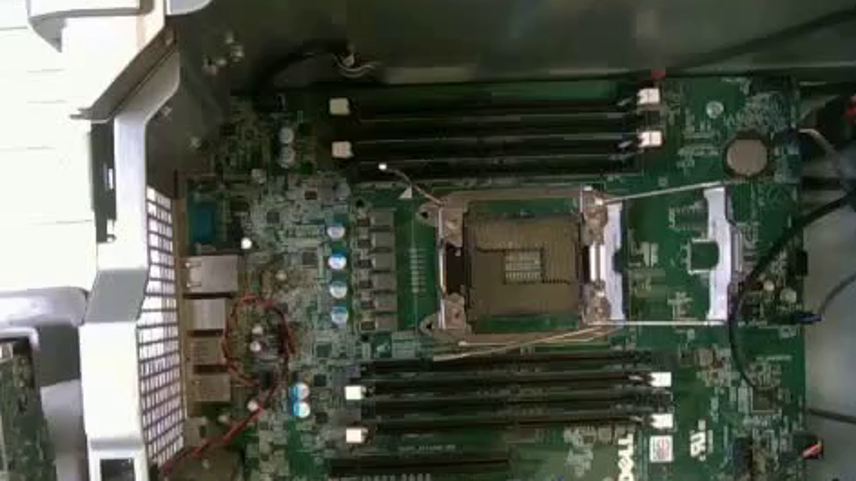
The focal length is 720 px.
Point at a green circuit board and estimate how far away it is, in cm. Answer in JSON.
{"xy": [276, 196], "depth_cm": 36.0}
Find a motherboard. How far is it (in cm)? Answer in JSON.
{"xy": [457, 302], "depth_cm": 35.8}
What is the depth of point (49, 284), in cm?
37.0
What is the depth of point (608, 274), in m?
0.354
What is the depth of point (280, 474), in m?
0.365
